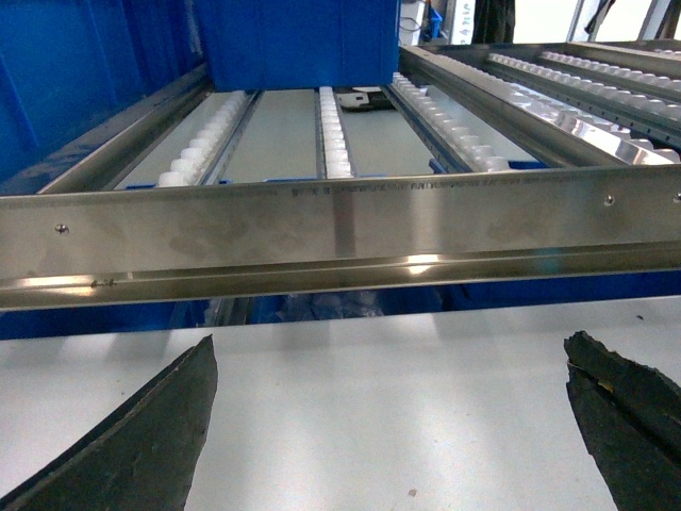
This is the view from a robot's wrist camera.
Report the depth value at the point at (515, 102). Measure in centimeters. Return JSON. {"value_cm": 52.4}
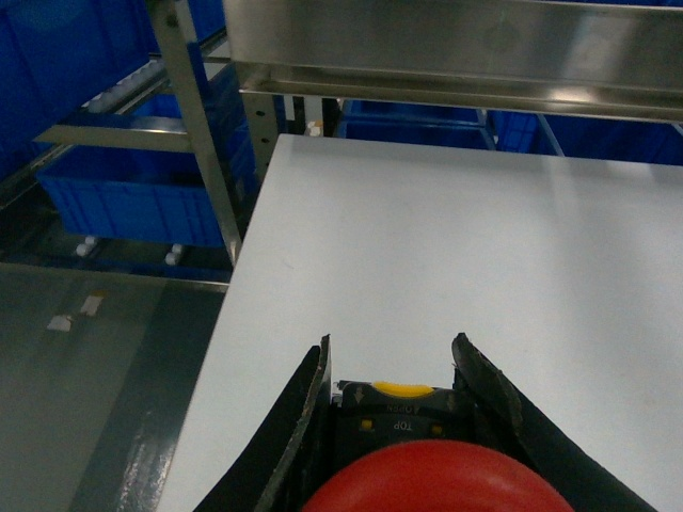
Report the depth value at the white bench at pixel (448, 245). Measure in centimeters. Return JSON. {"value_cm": 43.3}
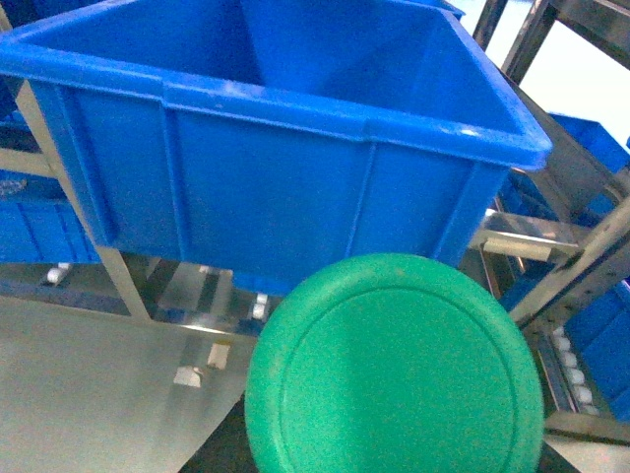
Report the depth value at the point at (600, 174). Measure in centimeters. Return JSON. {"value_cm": 53.6}
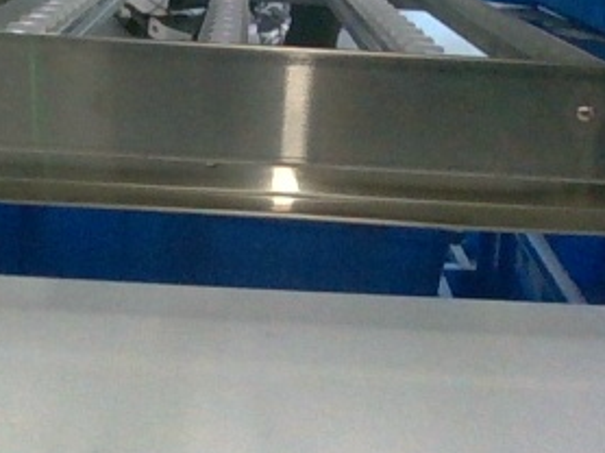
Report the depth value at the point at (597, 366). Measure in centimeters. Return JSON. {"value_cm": 54.7}
